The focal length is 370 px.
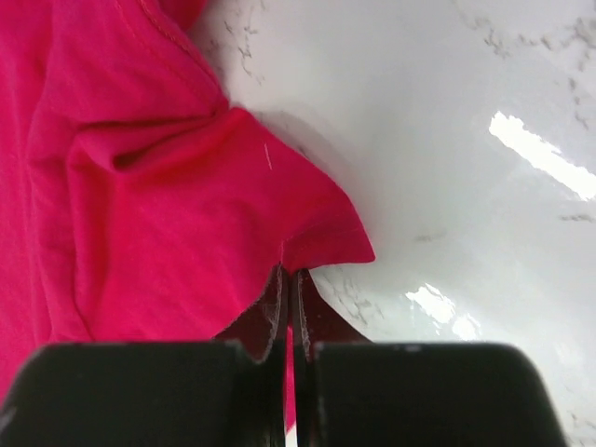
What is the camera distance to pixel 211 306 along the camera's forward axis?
17.4 centimetres

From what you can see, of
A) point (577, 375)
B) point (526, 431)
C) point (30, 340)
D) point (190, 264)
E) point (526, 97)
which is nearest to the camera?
point (526, 431)

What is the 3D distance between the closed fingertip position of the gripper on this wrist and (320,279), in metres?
0.014

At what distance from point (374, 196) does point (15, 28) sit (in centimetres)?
17.8

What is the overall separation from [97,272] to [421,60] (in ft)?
0.589

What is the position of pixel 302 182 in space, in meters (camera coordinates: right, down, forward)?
(0.002, -0.016, 0.139)

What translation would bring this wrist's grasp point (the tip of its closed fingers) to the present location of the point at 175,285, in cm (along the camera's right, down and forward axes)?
(-5.7, 0.9, 2.9)

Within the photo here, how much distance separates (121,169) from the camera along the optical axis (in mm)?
155

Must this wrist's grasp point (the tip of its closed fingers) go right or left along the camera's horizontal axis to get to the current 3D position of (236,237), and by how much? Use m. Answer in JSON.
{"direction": "left", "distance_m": 0.023}

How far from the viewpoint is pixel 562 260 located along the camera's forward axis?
0.120m

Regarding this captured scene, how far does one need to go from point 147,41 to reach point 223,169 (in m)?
0.055

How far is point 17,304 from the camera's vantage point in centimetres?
23.8

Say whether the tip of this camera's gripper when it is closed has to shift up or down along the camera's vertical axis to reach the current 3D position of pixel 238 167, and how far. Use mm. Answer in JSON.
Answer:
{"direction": "up", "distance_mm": 44}

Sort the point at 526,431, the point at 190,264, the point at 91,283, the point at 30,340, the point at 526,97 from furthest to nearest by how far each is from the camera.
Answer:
the point at 30,340
the point at 91,283
the point at 190,264
the point at 526,97
the point at 526,431

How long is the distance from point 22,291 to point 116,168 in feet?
0.471

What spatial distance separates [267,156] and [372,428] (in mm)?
121

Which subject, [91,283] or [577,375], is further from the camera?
[91,283]

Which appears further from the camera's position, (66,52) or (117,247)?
(117,247)

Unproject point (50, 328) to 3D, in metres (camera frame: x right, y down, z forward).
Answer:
(-0.151, 0.064, 0.221)

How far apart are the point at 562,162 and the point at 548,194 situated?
1.0 centimetres

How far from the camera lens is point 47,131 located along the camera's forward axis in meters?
0.165

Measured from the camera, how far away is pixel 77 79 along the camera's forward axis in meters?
0.149

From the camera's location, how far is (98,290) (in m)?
0.195

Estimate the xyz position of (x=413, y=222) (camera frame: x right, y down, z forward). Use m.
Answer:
(0.043, -0.001, 0.133)

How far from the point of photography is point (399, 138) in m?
0.125

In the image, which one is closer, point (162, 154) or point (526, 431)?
point (526, 431)

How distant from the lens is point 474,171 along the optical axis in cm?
12.0
